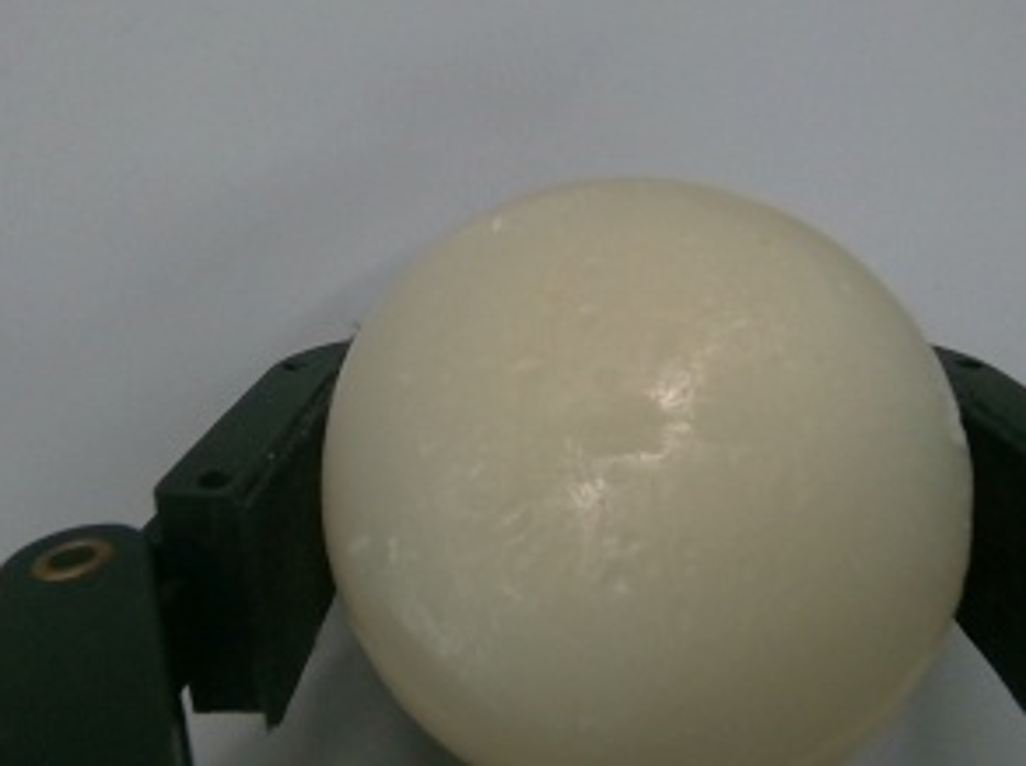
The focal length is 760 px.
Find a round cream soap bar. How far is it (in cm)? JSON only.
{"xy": [649, 484], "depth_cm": 6.4}
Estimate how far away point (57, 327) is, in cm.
11.6
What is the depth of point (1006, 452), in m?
0.073
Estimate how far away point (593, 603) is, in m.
0.061
